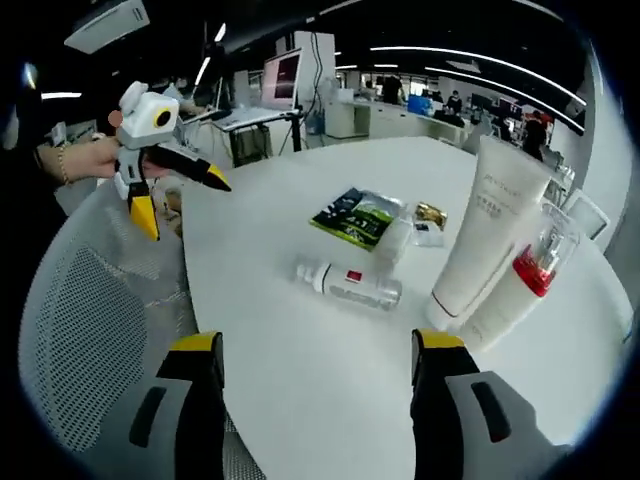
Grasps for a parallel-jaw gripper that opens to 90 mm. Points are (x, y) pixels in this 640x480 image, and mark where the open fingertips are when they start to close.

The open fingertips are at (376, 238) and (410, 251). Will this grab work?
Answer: Yes

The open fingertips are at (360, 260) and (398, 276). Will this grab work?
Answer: No

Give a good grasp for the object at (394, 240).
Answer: [[376, 234], [413, 249]]

